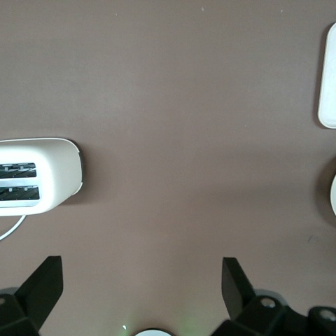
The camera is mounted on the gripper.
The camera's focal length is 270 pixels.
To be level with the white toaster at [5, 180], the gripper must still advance 34.0 cm.
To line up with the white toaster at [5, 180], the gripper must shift left.
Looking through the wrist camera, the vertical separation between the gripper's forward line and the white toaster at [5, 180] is 1.5 cm up.
